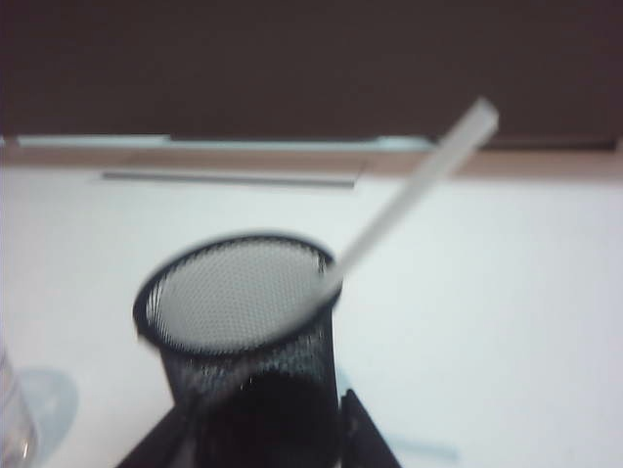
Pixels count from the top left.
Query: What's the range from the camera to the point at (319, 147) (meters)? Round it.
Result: 0.69m
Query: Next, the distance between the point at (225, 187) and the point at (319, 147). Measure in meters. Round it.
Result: 0.18m
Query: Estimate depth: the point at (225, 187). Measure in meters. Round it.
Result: 0.57m
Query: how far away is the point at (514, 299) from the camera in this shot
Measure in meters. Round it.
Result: 0.32m
